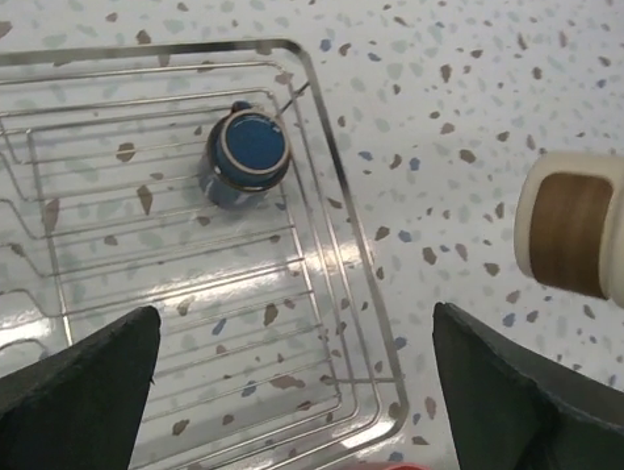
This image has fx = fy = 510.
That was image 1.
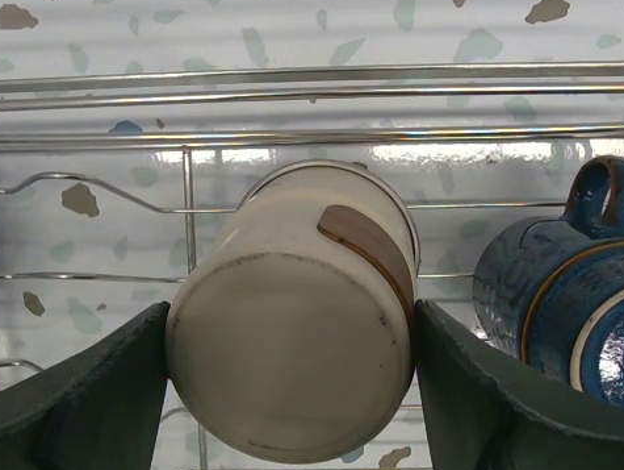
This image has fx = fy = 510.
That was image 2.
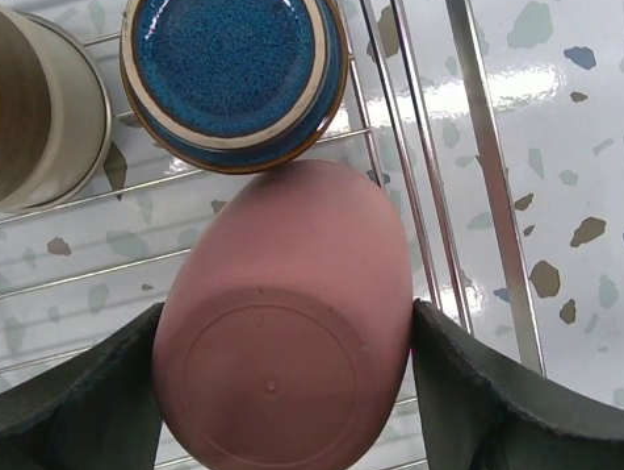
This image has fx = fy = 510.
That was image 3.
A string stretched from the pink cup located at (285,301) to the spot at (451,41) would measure 0.176m.
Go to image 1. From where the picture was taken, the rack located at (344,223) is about 0.500m away.
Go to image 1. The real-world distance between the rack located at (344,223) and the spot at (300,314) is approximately 0.100m.
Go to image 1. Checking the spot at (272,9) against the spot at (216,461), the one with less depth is the spot at (216,461).
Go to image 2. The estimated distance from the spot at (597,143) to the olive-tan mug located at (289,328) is 0.185m.
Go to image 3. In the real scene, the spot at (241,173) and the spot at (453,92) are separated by 0.131m, point to point.
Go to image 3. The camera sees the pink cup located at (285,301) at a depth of 0.101m.
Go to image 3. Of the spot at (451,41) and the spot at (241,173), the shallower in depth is the spot at (241,173).
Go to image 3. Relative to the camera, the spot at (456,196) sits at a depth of 0.239m.
